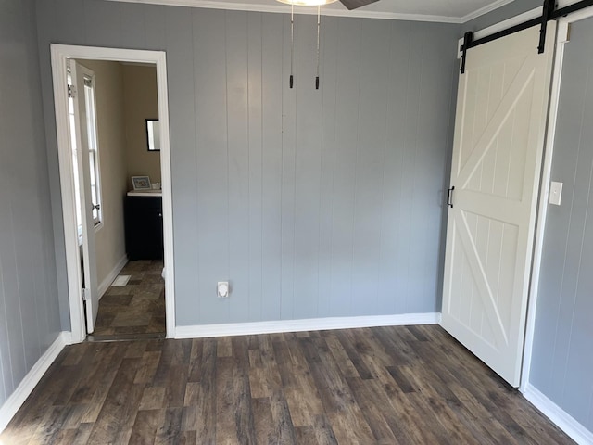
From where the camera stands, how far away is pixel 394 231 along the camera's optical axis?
344 cm

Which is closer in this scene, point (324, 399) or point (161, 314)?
point (324, 399)

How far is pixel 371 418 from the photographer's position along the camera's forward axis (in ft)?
7.72

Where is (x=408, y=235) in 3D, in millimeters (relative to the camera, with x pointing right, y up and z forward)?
(906, -102, 3469)

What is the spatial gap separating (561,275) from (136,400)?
2485mm

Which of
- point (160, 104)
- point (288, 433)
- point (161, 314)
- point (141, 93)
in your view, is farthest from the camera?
point (141, 93)

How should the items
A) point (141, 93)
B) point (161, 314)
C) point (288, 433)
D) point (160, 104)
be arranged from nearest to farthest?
point (288, 433)
point (160, 104)
point (161, 314)
point (141, 93)

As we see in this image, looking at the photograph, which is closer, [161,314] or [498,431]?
[498,431]

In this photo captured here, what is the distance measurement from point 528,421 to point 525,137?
62.8 inches

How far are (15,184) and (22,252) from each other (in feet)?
1.31

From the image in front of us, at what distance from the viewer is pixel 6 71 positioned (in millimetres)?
2328

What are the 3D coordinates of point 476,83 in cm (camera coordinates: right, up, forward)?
(125, 96, 297)

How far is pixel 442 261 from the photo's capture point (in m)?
3.55

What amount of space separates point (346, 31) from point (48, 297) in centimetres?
278

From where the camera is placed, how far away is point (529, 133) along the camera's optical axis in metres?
2.46

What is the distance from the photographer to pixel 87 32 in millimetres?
2803

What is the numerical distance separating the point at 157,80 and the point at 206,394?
6.84 feet

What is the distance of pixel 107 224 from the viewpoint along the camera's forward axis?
4.48 meters

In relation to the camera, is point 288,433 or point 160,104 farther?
point 160,104

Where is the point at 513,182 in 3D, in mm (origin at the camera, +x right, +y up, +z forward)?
(1324, 246, 2604)

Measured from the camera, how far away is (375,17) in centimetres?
308

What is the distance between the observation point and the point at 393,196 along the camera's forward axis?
3.38 m

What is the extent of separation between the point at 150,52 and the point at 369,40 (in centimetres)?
155
